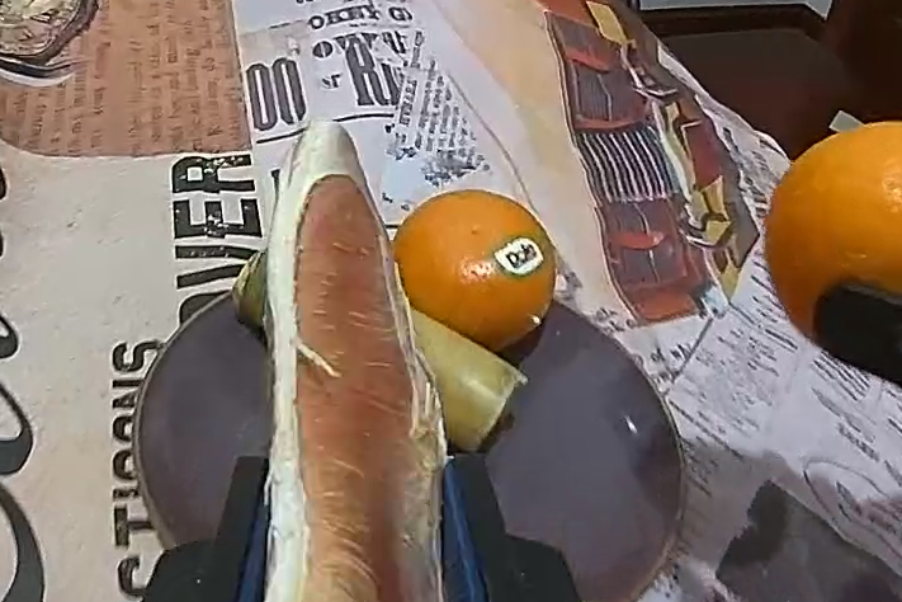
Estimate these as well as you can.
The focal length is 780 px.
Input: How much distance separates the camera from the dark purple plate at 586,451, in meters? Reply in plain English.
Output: Measured from the camera, the dark purple plate at 586,451 is 0.276 meters away.
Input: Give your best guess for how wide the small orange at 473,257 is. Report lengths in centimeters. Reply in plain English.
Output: For the small orange at 473,257, the width is 6.4 centimeters.
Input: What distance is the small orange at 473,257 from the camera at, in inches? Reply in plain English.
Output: Looking through the camera, the small orange at 473,257 is about 11.2 inches away.
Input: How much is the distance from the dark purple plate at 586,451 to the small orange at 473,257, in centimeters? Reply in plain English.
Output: Between the dark purple plate at 586,451 and the small orange at 473,257, the distance is 8.3 centimeters.
